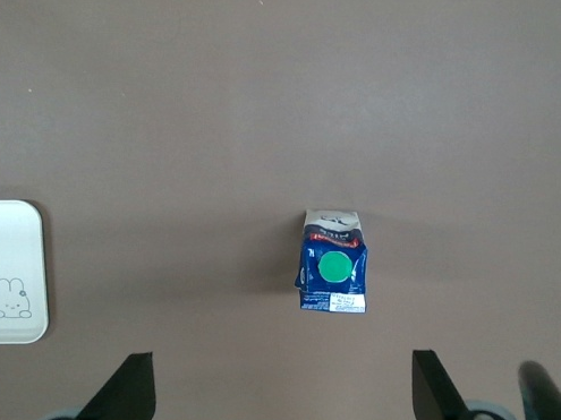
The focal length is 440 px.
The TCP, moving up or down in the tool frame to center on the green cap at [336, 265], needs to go 42 millimeters down.
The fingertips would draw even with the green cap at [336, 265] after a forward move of 284 millimeters.
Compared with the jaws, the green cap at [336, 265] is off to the right.
